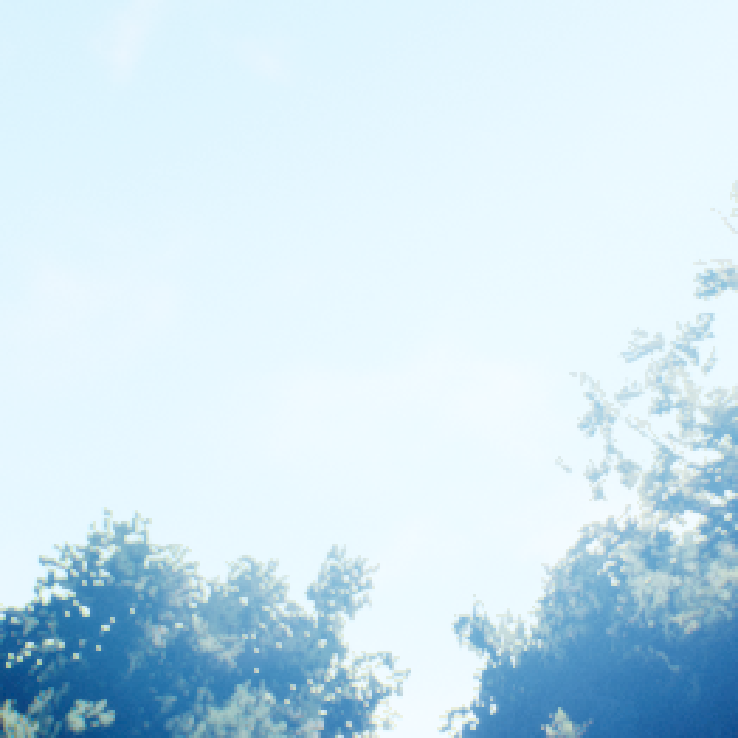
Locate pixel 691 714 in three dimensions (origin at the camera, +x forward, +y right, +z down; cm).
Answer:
(6946, 2588, 2776)

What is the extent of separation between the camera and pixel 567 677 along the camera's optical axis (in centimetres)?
7886

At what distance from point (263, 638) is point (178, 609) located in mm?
4644

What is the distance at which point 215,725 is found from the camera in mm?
42274

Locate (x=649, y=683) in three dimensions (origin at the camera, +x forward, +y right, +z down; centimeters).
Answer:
(7158, 2312, 2594)

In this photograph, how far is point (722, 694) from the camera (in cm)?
6979

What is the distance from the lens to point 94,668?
156ft

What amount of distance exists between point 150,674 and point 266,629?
7.41 meters

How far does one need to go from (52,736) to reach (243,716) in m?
8.72

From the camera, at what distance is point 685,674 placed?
245ft

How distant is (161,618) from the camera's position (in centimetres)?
5147

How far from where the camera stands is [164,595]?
47.8 metres

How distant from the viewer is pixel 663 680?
236 feet

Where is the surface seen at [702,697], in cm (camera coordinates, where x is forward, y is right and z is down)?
(6726, 2596, 2564)

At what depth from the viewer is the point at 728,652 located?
7346 cm
